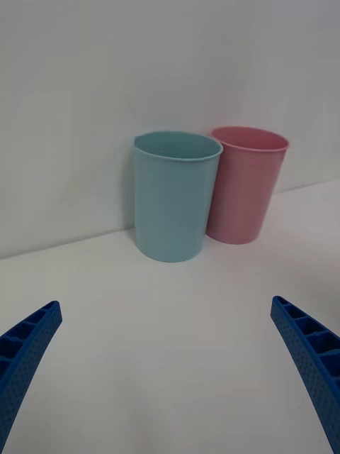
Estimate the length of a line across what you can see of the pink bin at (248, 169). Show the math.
Physical size ~ 26.5 cm
Edges: (244, 243), (251, 128)
Apparent size = sqrt((251 - 244)**2 + (243 - 128)**2) = 115 px
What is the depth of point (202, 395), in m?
0.330
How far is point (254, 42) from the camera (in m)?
0.562
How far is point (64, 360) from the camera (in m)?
0.359
